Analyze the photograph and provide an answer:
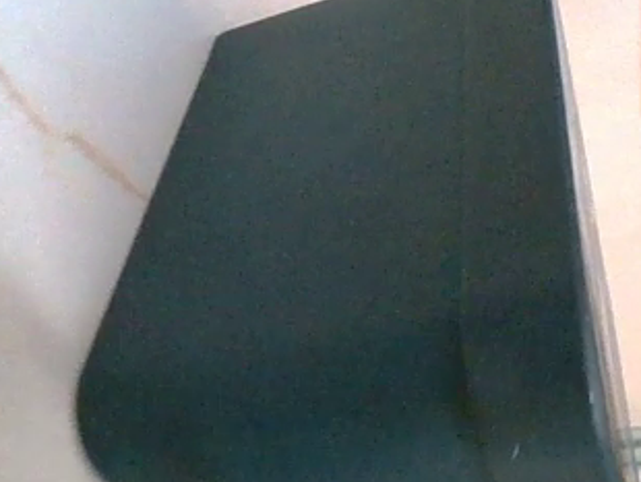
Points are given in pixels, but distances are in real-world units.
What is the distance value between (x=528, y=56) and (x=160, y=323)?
0.242 ft

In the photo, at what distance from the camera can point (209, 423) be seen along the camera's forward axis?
111 millimetres

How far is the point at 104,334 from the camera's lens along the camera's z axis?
0.416 ft

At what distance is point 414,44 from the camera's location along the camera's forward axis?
15.9cm

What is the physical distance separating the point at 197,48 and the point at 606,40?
341 mm

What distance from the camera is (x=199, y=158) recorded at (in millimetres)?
156

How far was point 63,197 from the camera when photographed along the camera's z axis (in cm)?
12.8

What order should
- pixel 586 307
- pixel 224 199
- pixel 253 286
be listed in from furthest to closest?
pixel 224 199 > pixel 253 286 > pixel 586 307

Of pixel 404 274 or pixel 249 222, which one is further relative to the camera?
pixel 249 222

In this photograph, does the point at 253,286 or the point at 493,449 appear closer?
the point at 493,449

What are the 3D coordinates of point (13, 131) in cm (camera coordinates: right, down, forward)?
(-4.5, -1.6, 12.0)

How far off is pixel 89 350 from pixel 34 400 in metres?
0.015

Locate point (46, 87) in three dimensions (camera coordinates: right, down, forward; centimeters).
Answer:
(-4.3, -2.4, 13.0)

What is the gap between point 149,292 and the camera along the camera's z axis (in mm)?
130

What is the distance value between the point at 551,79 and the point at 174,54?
8.2cm

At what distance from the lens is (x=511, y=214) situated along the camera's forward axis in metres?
0.110

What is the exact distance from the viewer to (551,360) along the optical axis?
9.5cm

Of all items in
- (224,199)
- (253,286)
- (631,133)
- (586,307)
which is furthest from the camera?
(631,133)

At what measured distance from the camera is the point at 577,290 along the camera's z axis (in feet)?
0.321

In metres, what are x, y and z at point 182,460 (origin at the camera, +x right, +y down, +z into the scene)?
(-0.020, 0.031, 0.114)
